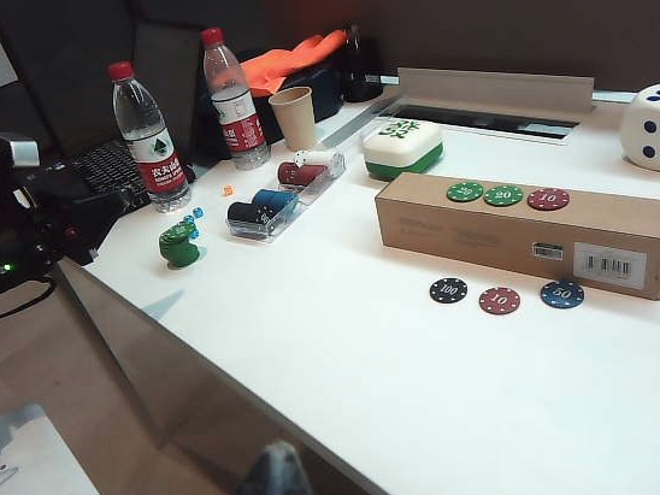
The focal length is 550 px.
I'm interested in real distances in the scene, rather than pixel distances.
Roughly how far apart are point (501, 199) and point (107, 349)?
3.538ft

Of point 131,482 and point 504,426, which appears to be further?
point 131,482

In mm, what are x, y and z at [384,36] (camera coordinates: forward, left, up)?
(1062, -107, 410)

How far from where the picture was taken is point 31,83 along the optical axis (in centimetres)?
246.3

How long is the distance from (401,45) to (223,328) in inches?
27.52

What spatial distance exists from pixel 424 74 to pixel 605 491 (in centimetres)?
79.6

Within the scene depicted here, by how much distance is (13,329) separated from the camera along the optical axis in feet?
6.896

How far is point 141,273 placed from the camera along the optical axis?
734 millimetres

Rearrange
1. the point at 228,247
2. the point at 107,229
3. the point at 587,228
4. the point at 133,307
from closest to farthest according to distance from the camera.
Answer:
the point at 587,228 → the point at 107,229 → the point at 133,307 → the point at 228,247

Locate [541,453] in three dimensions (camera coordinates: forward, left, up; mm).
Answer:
(401, -153, -149)

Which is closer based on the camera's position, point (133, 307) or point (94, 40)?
point (133, 307)

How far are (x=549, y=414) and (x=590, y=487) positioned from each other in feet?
0.204

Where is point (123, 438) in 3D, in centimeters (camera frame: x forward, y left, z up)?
(151.6, 56.6, -52.5)

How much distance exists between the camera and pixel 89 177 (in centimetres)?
104.4

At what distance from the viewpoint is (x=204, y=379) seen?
1.629 m

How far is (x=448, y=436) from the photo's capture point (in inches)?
16.90

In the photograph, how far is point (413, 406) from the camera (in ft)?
1.510

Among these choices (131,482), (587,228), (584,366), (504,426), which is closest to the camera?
(504,426)

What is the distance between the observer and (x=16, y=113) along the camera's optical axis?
8.234ft

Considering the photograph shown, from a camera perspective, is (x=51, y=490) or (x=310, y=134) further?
(x=310, y=134)

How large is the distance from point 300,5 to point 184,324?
82.6 cm

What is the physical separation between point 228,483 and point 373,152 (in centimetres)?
94.2

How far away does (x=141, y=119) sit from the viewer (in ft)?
2.595
